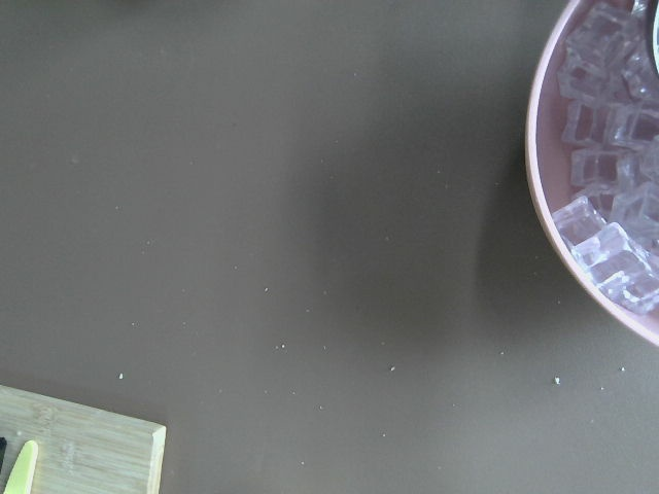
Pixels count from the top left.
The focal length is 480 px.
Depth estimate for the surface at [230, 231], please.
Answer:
around 326 millimeters
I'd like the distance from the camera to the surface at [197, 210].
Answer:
around 331 millimeters
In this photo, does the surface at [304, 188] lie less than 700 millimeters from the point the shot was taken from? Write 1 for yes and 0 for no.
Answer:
1
